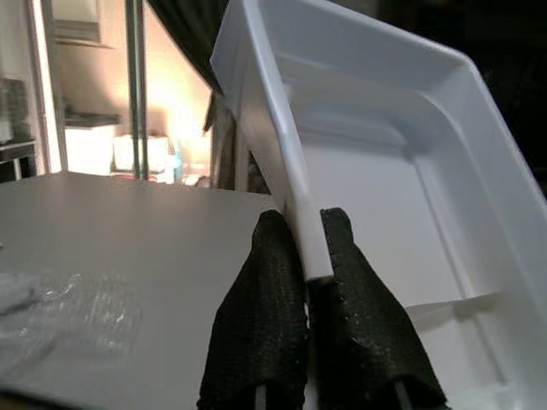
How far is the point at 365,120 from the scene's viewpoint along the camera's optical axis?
17.2 cm

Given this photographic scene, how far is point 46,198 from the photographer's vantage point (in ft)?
2.595

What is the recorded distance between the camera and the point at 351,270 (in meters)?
0.065

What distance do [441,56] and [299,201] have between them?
143 millimetres

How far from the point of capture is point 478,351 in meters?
0.151

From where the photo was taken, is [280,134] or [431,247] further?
[431,247]

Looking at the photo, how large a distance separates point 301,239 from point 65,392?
297 millimetres

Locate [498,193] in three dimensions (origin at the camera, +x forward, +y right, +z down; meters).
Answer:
(0.160, 0.105, -0.002)

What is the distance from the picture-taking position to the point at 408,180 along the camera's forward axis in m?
0.175

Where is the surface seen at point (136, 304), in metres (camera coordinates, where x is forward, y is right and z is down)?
(0.381, -0.149, 0.116)

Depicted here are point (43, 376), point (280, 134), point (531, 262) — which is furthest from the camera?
point (43, 376)

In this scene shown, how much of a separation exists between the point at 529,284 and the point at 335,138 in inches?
4.12

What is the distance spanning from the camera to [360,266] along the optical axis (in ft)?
0.218

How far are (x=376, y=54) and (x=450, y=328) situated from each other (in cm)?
12.7

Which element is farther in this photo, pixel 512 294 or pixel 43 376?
pixel 43 376

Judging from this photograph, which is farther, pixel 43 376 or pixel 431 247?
pixel 43 376

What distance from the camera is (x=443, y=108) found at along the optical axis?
0.176 metres

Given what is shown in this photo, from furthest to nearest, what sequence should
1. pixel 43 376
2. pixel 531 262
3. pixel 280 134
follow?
pixel 43 376 > pixel 531 262 > pixel 280 134

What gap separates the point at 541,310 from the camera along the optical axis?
14.3 centimetres

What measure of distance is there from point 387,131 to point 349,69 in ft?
0.137

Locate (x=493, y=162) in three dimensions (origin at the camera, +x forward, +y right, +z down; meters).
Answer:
(0.163, 0.105, -0.017)

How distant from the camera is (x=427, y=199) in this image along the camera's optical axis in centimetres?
17.6

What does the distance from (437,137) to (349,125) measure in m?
0.049
